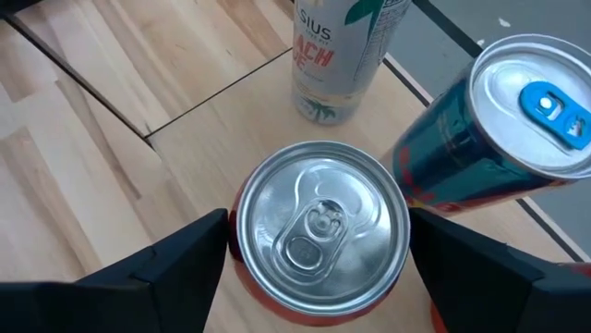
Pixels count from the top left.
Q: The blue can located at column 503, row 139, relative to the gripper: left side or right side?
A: right
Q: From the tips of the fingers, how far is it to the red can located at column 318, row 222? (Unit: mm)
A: 12
